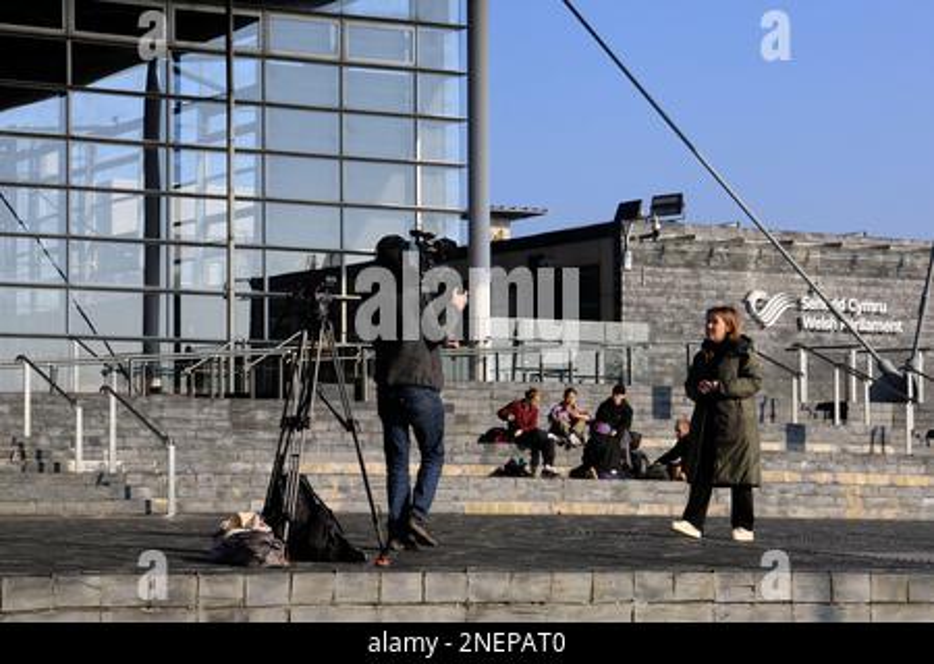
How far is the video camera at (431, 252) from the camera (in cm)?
1293.8
